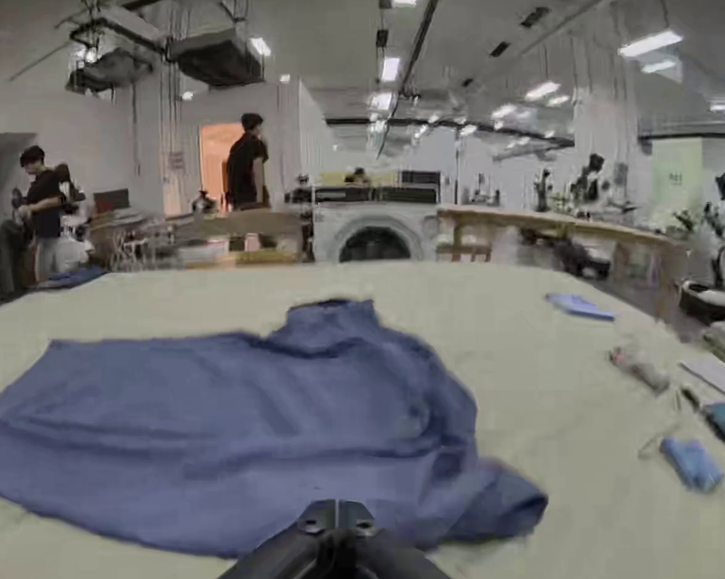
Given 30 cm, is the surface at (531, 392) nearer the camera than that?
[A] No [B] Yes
A
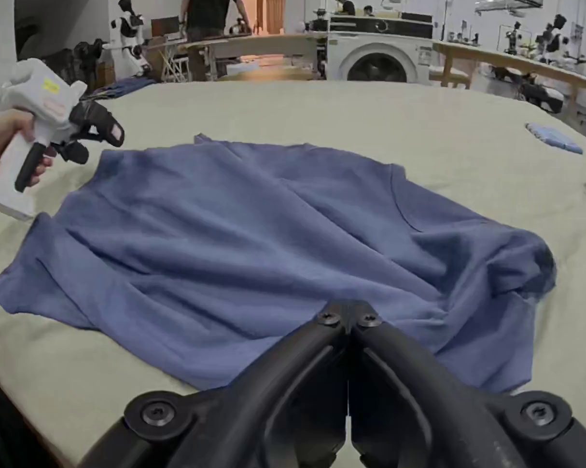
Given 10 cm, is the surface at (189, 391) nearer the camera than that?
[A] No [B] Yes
A
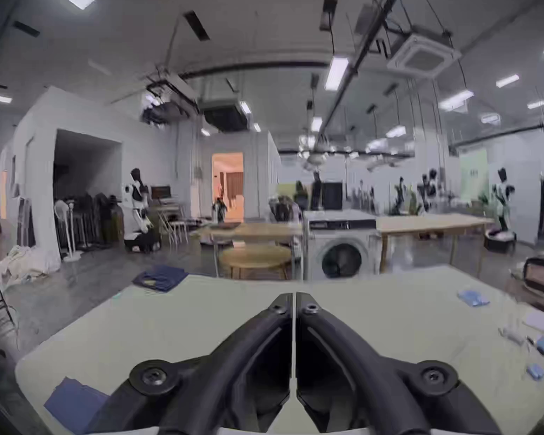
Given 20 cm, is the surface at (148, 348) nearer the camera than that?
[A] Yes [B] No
B
